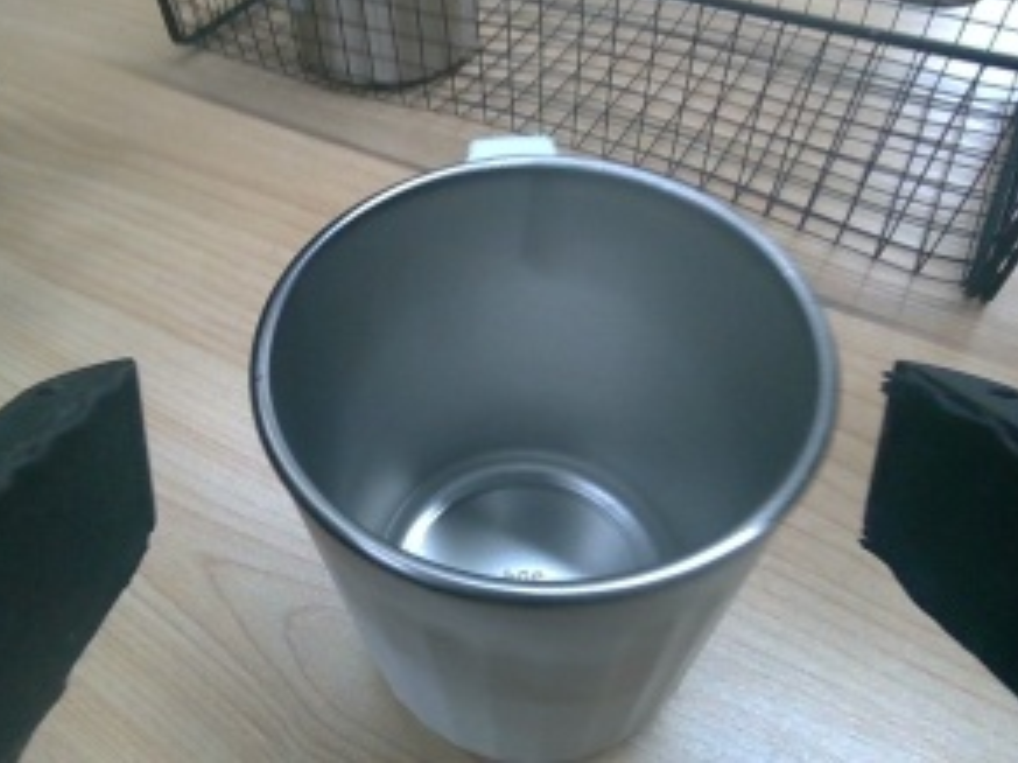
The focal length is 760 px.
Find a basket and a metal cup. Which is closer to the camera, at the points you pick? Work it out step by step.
Basket: pixel (876, 75), depth ~ 33.2 cm
Metal cup: pixel (547, 365), depth ~ 17.6 cm
Compare the depths: 17.6 < 33.2
Closer to the camera: metal cup
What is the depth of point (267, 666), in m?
0.18
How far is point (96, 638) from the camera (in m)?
0.19
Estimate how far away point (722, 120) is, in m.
0.32
